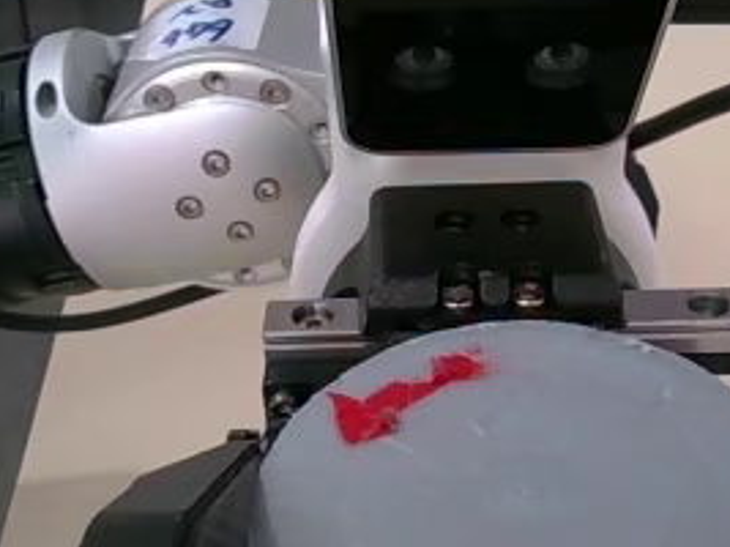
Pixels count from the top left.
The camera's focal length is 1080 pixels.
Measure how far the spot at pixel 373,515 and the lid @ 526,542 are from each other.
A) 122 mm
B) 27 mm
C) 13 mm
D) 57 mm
C
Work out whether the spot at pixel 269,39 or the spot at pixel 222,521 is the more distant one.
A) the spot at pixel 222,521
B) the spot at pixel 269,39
B
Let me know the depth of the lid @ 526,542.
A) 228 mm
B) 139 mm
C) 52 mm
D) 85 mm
D
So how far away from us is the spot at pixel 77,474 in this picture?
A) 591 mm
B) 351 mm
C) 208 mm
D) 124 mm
B
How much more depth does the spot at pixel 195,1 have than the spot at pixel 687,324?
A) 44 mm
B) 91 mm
B
